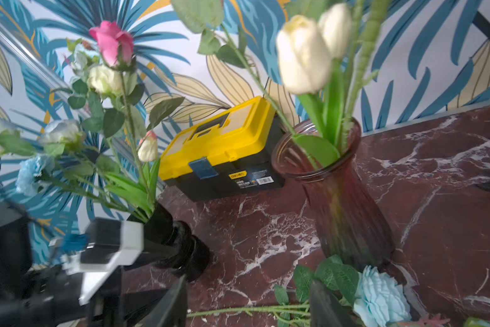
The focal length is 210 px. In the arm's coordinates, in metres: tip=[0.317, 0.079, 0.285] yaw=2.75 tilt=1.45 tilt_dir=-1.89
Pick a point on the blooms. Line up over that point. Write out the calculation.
Blooms: pixel (381, 299)
Spot straight below the gripper: below the picture
Gap right in the picture ≈ 0.056 m
Gap up in the picture ≈ 0.071 m
Picture right, in the arm's axes = (cos(yaw), sin(yaw)) = (cos(2.75), sin(2.75)) = (-0.924, 0.382)
Picture up, in the arm's axes = (-sin(yaw), cos(yaw)) = (-0.382, -0.924)
Move = gap right · picture right + gap up · picture up = 0.056 · (-0.924, 0.382) + 0.071 · (-0.382, -0.924) = (-0.079, -0.044) m
Target = tip + move = (0.317, 0.079) + (-0.079, -0.044) = (0.238, 0.035) m
Distance to move = √((-0.079)² + (-0.044)²) = 0.090 m
Lined up to begin with (within 0.02 m)? 0.090 ≥ 0.02, so no
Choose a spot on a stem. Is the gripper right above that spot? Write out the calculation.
Stem: pixel (243, 310)
Spot straight below the gripper: below the picture
Gap right in the picture ≈ -0.159 m
Gap up in the picture ≈ 0.124 m
Picture right, in the arm's axes = (cos(yaw), sin(yaw)) = (cos(2.75), sin(2.75)) = (-0.924, 0.382)
Picture up, in the arm's axes = (-sin(yaw), cos(yaw)) = (-0.382, -0.924)
Move = gap right · picture right + gap up · picture up = -0.159 · (-0.924, 0.382) + 0.124 · (-0.382, -0.924) = (0.100, -0.175) m
Target = tip + move = (0.317, 0.079) + (0.100, -0.175) = (0.417, -0.096) m
Distance to move = √(0.100² + (-0.175)²) = 0.202 m
Lined up (within 0.02 m)? 0.202 ≥ 0.02, so no
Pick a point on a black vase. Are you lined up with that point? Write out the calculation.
Black vase: pixel (175, 233)
Spot straight below the gripper: below the picture
Gap right in the picture ≈ -0.270 m
Gap up in the picture ≈ 0.247 m
Picture right, in the arm's axes = (cos(yaw), sin(yaw)) = (cos(2.75), sin(2.75)) = (-0.924, 0.382)
Picture up, in the arm's axes = (-sin(yaw), cos(yaw)) = (-0.382, -0.924)
Move = gap right · picture right + gap up · picture up = -0.270 · (-0.924, 0.382) + 0.247 · (-0.382, -0.924) = (0.155, -0.331) m
Target = tip + move = (0.317, 0.079) + (0.155, -0.331) = (0.472, -0.252) m
Distance to move = √(0.155² + (-0.331)²) = 0.365 m
Lined up (within 0.02 m)? 0.365 ≥ 0.02, so no
